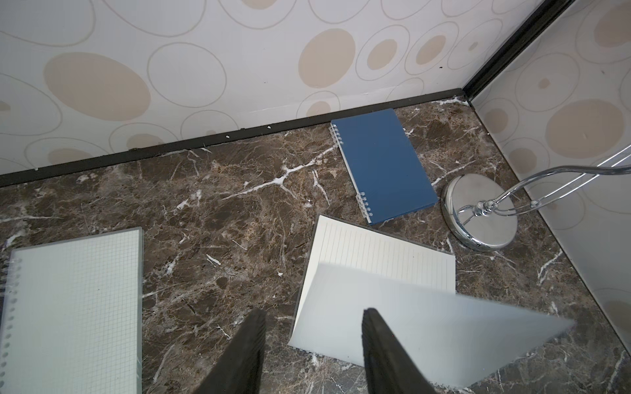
Always grabbing the rightmost remaining item in view, which of the white notebook at 71,342 or the dark-blue notebook at 393,186 gets picked second? Return JSON.
Answer:
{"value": "the white notebook"}
Is less or more of the white notebook at 71,342 found on the photo's left half than on its right half? Return JSON.
Answer:
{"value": "more"}
If the photo is trimmed a little at a time from the bottom, which of the lined top page at 347,245 or the white notebook at 71,342 gets cut off first? Return JSON.
Answer:
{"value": "the white notebook"}
